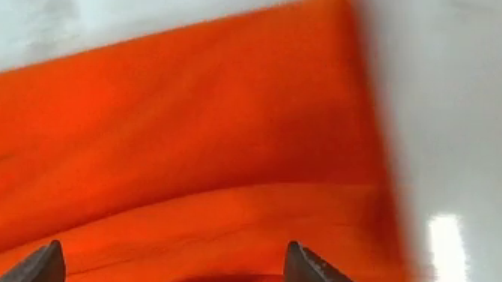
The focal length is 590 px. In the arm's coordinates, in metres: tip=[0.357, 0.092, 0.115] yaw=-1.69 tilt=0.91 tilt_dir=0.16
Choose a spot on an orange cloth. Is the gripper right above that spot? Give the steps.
Orange cloth: pixel (174, 155)
Going straight down, the gripper lands at: (256, 229)
Error right in the image ≈ -0.035 m
Error up in the image ≈ 0.031 m
Image right, in the arm's axes = (cos(yaw), sin(yaw)) = (cos(-1.69), sin(-1.69)) = (-0.119, -0.993)
Image up, in the arm's axes = (-sin(yaw), cos(yaw)) = (0.993, -0.119)
Move = error right × image right + error up × image up = -0.035 × (-0.119, -0.993) + 0.031 × (0.993, -0.119) = (0.035, 0.031) m
New position = tip + move = (0.357, 0.092) + (0.035, 0.031) = (0.392, 0.123) m
Distance to move = √(0.035² + 0.031²) = 0.047 m
Lined up (within 0.02 m)? 0.047 ≥ 0.02, so no
